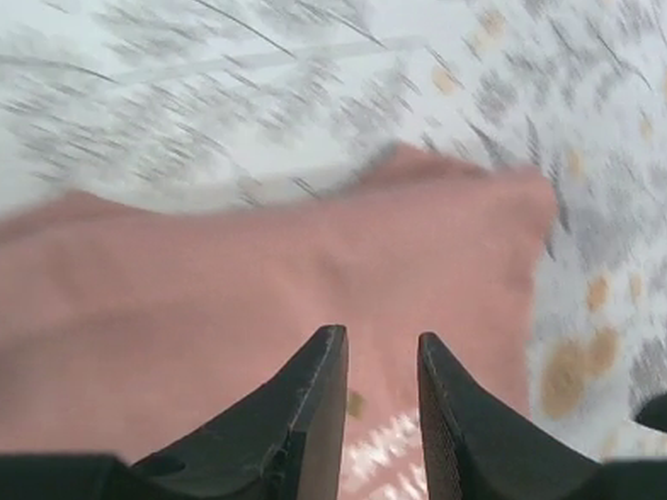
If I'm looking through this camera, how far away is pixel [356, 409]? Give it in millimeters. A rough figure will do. 245 millimeters
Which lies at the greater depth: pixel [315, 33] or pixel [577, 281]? Pixel [577, 281]
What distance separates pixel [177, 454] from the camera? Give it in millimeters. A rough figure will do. 80 millimeters
